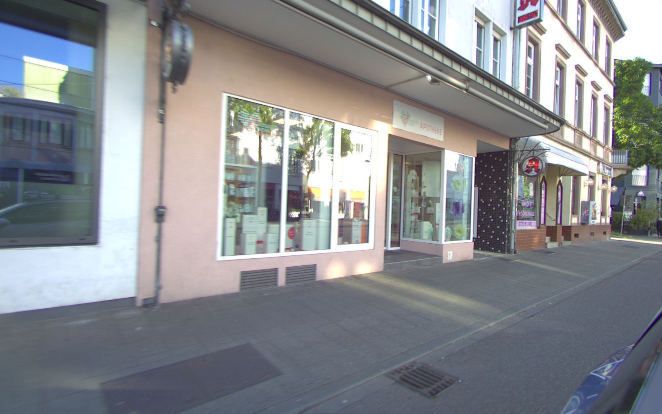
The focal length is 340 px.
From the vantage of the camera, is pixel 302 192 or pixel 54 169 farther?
pixel 302 192

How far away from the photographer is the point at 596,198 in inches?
693

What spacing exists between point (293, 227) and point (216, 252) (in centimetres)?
153

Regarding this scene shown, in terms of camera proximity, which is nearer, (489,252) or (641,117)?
(489,252)

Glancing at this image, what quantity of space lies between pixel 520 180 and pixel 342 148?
401 inches

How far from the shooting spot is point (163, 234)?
13.7 feet

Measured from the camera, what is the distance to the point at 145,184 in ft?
13.5

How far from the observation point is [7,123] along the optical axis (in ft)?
11.7

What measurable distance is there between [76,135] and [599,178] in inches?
858

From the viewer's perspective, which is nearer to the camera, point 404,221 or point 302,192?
point 302,192

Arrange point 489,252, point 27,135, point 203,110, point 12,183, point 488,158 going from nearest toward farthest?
point 12,183 < point 27,135 < point 203,110 < point 489,252 < point 488,158

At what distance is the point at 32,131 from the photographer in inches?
145

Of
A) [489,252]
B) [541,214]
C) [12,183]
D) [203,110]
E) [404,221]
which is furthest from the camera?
[541,214]

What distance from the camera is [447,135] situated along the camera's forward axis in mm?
8289

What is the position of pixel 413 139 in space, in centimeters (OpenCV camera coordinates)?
(193, -135, 757)

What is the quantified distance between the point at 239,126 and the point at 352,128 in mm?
4660

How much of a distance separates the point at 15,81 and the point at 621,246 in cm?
2016

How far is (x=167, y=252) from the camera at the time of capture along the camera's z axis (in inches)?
168

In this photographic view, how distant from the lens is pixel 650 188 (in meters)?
32.1

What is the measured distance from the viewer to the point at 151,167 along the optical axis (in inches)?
163

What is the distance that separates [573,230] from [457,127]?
1032cm

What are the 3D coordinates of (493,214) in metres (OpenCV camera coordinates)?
(5.38, 0.36, 11.06)

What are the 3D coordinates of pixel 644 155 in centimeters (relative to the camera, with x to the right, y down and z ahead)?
(2067, -298, 2226)
